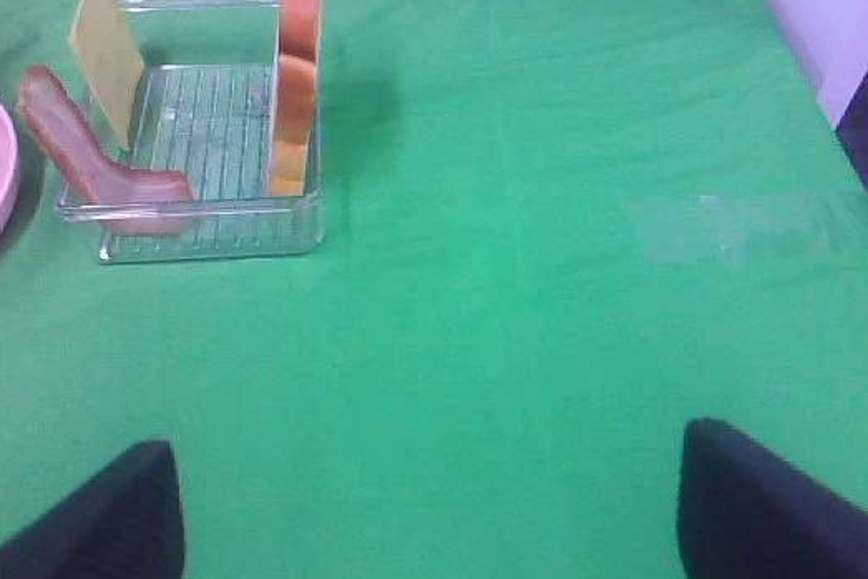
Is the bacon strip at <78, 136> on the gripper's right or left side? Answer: Should be left.
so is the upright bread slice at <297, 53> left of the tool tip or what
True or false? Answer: true
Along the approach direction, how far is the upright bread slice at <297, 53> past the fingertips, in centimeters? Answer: About 32.2 cm.
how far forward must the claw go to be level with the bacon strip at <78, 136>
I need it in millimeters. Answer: Still 341 mm.
